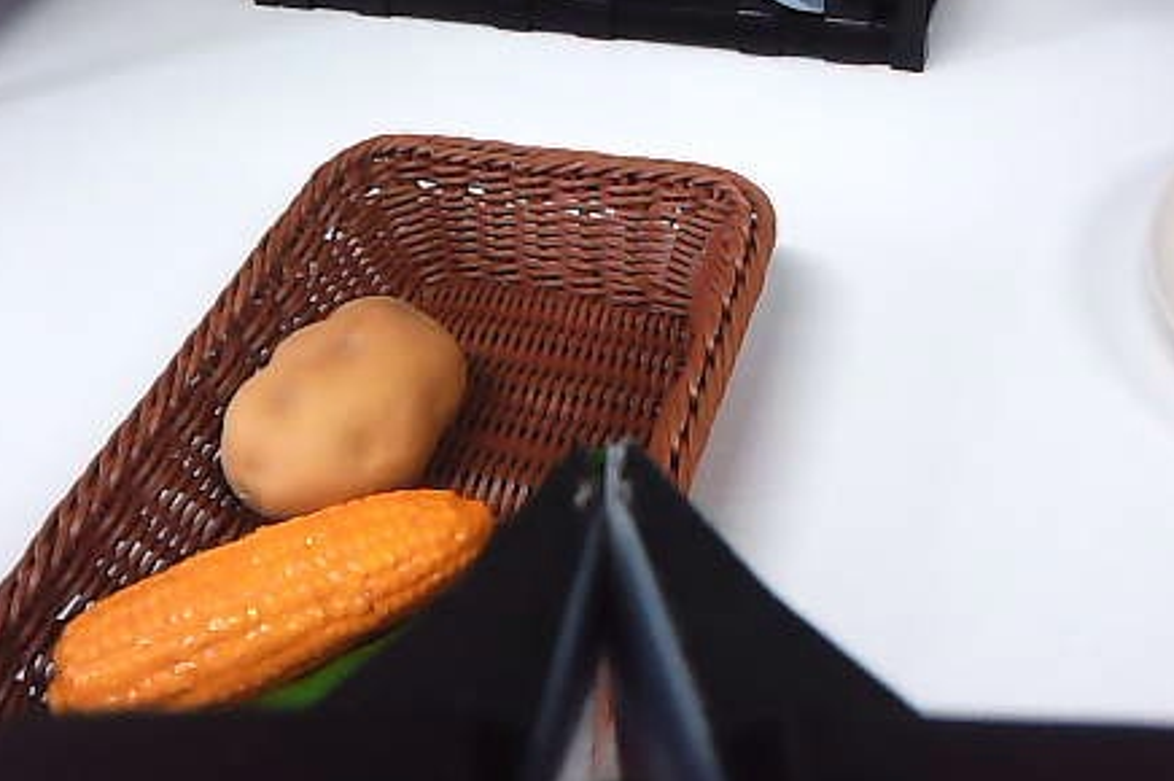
Q1. Looking at the corn near (270, 604), how wide is it? In meters, please. Answer in JSON.
A1. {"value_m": 0.044}

Q2. Looking at the potato near (343, 421), how wide is it? In meters, please. Answer in JSON.
A2. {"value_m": 0.085}

Q3. From this vantage point, how far off is the corn near (270, 604)? In meters, please. Answer in JSON.
A3. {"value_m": 0.357}

Q4. Which of the potato near (343, 421) and the basket near (593, 281) is at the greater distance from the camera? Answer in JSON.
A4. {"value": "basket"}

